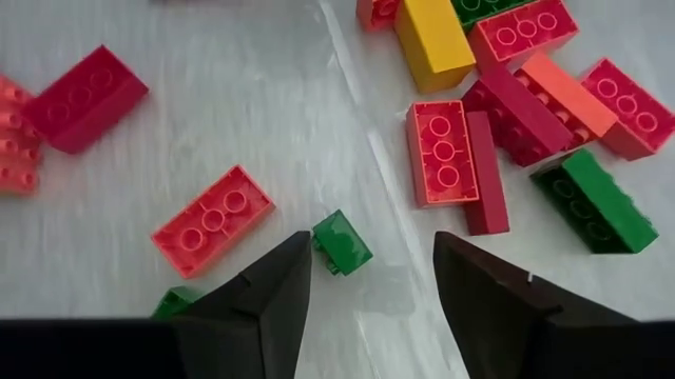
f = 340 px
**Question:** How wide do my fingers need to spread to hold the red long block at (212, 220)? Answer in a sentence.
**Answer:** The true width of the red long block at (212, 220) is 3.5 cm.

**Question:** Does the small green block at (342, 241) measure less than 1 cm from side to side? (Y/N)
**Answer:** N.

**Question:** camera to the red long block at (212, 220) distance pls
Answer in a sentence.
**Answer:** Measured from the camera, the red long block at (212, 220) is 19.9 cm away.

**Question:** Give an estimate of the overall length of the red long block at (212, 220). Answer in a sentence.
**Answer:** The span of the red long block at (212, 220) along its longest direction is 6.5 cm.

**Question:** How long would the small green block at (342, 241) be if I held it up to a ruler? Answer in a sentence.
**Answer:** End to end, the small green block at (342, 241) spans about 3.1 cm.

